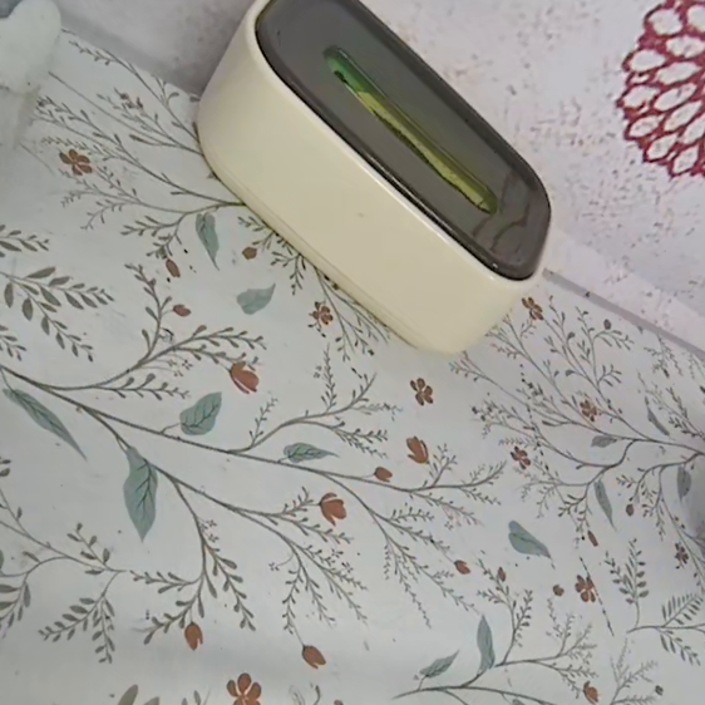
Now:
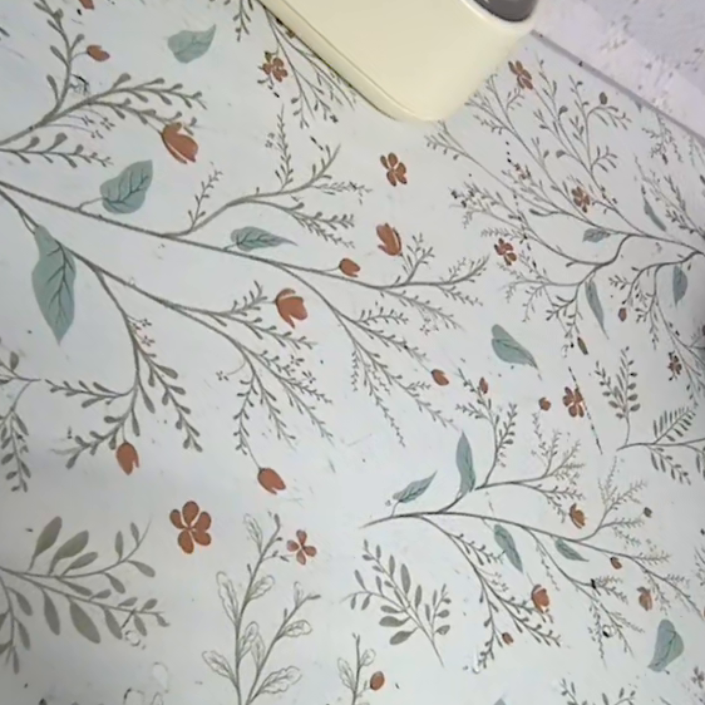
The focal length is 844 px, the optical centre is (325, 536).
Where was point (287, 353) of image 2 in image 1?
[329, 547]
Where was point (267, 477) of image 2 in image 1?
[310, 653]
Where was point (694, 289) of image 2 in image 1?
[697, 486]
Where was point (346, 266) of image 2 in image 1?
[380, 473]
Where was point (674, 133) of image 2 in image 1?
[674, 350]
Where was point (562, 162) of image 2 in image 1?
[571, 380]
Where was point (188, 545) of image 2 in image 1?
out of view
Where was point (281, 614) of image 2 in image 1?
out of view
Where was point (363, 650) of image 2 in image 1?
out of view
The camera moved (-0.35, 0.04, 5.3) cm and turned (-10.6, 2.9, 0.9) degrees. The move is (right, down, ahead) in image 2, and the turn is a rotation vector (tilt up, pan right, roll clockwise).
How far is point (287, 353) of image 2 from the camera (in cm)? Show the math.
Same point in image 1: (329, 547)
Lens distortion: small, but non-square pixels can throw off triangulation
Depth ≈ 32.5 cm
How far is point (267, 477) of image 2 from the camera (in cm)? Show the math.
Same point in image 1: (310, 653)
Lens distortion: small, but non-square pixels can throw off triangulation
Depth ≈ 30.7 cm
